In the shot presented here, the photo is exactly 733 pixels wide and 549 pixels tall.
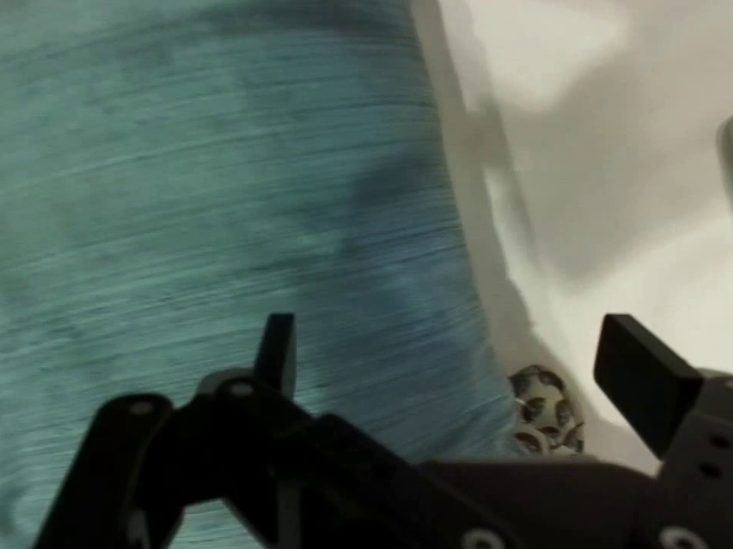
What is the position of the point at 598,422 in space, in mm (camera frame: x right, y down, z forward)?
(146, 93, 361)

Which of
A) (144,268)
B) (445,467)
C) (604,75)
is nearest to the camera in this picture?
(445,467)

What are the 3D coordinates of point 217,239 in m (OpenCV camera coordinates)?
(-0.061, -0.014, 0.228)

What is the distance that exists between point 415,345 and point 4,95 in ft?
0.679

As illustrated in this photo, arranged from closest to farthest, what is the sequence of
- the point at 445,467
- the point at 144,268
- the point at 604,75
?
the point at 445,467 < the point at 144,268 < the point at 604,75

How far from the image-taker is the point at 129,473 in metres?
0.088

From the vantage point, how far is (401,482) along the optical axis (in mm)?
82

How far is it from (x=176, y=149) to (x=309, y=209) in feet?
0.196

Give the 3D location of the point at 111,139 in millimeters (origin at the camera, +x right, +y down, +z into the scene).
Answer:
(-106, -56, 227)

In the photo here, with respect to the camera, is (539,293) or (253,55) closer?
(253,55)

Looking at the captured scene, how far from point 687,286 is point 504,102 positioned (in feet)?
0.500

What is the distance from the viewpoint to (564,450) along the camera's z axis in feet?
1.116

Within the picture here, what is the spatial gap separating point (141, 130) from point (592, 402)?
0.304 m

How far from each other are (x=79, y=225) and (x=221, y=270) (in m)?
0.063

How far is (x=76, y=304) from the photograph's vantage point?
0.229 metres

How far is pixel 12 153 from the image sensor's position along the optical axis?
0.757 feet

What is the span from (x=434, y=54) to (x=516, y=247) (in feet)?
0.413

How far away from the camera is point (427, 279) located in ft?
0.828

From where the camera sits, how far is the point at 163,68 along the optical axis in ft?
0.749

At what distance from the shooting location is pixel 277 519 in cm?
9.9

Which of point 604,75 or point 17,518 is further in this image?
point 604,75

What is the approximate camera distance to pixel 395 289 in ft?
0.801

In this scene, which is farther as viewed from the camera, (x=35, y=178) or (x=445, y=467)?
(x=35, y=178)
